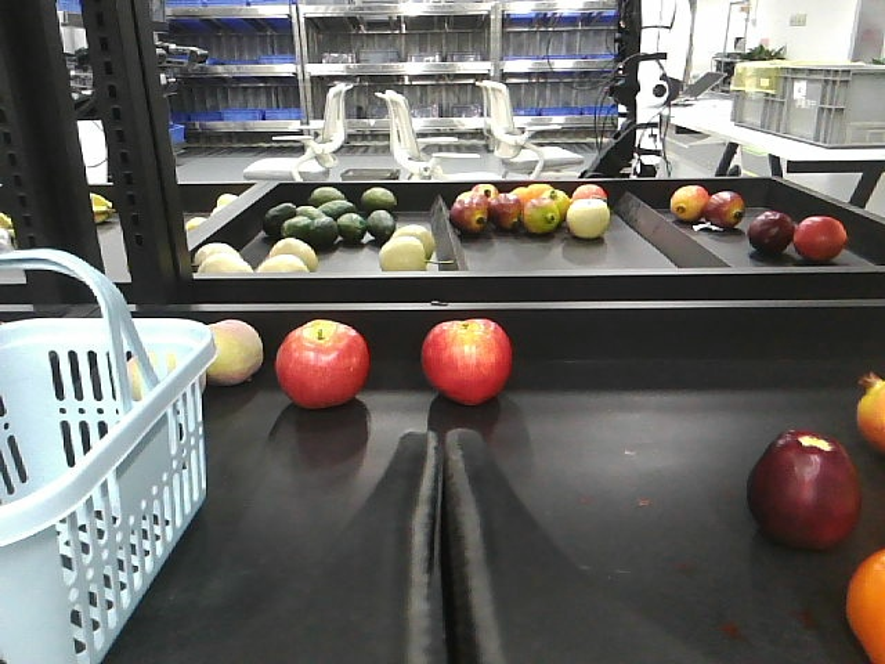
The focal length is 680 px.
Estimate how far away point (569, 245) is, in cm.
132.0
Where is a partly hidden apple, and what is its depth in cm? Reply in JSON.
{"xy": [588, 217], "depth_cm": 131.8}
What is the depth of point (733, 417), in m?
0.71
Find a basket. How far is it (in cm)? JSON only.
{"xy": [103, 469], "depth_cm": 37.8}
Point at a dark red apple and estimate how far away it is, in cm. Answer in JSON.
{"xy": [804, 484], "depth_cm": 49.1}
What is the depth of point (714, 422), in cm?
69.8
